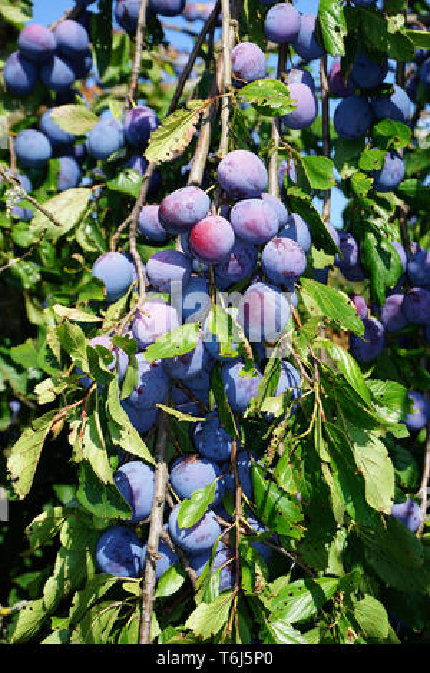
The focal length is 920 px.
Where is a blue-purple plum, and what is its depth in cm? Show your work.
Location: (263, 312)
Opposite edges: (263, 282), (264, 341)
Size in the image = √((264 - 263)² + (341 - 282)²) = 59 px
True size ≈ 3.8 cm
Depth = focal length · true size / size in the image = 920 · 3.8 / 59 = 59.3 cm
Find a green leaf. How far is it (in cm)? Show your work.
Location: (175, 132)
Opposite edges: (149, 161), (204, 100)
Size in the image = √((204 - 149)² + (161 - 100)²) = 82 px
True size ≈ 5.8 cm
Depth = focal length · true size / size in the image = 920 · 5.8 / 82 = 65.1 cm
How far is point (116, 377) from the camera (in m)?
0.595
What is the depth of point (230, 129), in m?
0.645
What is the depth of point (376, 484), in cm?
61.1
